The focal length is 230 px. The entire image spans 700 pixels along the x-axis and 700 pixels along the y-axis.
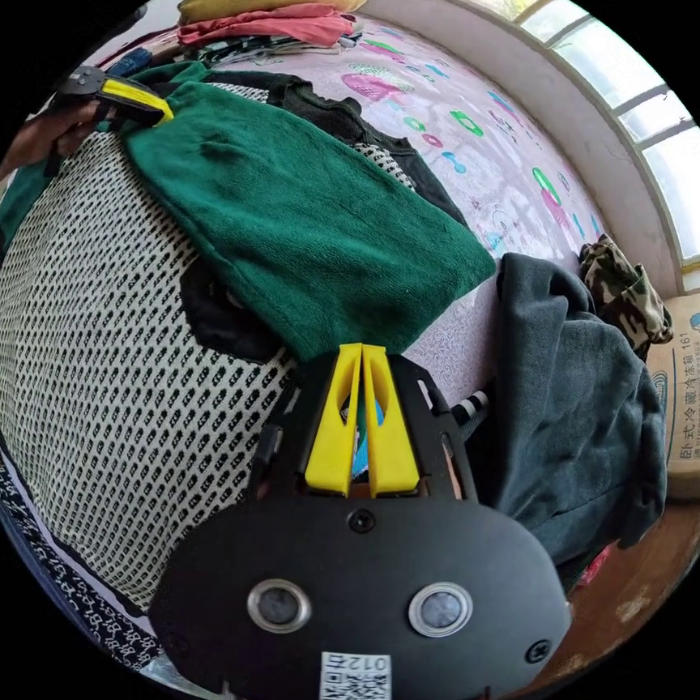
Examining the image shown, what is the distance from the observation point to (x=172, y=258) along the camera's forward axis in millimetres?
182

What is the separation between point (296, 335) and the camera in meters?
0.20

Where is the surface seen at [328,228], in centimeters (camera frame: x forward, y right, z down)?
(21.6, -2.3, -12.6)

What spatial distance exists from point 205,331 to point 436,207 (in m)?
0.30

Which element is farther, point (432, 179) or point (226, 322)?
point (432, 179)

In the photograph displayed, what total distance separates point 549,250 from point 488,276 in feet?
1.14

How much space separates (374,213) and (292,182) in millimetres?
103

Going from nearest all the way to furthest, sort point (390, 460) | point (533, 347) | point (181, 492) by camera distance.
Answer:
point (390, 460) → point (181, 492) → point (533, 347)

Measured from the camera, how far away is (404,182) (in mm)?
252

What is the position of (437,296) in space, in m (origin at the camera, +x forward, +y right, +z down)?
(0.222, 0.091, -0.055)

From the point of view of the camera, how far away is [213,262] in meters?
0.18

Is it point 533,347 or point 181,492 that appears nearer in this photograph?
point 181,492

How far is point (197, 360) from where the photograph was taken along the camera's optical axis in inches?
7.39

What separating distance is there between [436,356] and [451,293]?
0.08 meters

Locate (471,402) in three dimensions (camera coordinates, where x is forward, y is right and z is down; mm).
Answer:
(262, 156, 68)

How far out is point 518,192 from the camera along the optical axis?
0.38 metres

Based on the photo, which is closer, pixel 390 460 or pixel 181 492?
pixel 390 460

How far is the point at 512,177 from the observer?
15.07 inches

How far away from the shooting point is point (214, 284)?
192 millimetres

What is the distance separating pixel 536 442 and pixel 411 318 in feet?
0.87

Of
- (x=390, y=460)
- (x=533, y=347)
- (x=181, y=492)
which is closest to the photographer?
(x=390, y=460)

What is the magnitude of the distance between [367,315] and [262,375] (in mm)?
114

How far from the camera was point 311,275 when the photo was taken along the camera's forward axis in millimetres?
201
